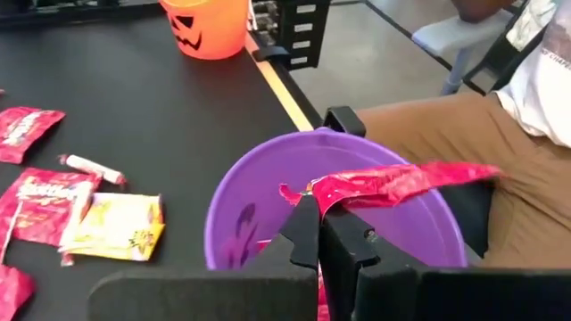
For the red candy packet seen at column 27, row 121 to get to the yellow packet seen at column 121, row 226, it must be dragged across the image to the right.
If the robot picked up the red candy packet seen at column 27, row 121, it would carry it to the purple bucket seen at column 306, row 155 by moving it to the right in the frame.
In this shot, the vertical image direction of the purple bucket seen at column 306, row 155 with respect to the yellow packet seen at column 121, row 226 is up.
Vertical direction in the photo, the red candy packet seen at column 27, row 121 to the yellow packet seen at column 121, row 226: down.
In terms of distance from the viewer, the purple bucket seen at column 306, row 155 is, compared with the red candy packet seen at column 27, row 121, closer.
